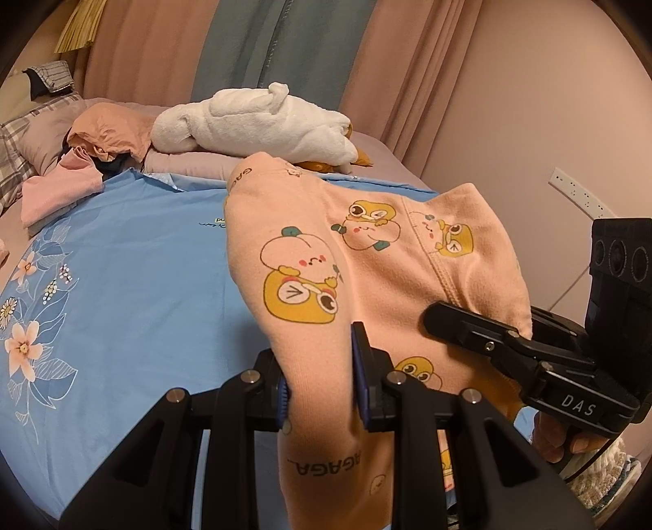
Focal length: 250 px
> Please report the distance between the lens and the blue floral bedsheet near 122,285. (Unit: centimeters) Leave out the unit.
28.7
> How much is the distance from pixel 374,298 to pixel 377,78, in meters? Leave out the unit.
1.437
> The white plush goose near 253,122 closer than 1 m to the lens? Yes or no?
Yes.
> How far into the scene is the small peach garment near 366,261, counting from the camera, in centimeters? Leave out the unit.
14.3
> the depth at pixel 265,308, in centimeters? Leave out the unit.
9.5
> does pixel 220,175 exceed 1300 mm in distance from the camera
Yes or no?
No.
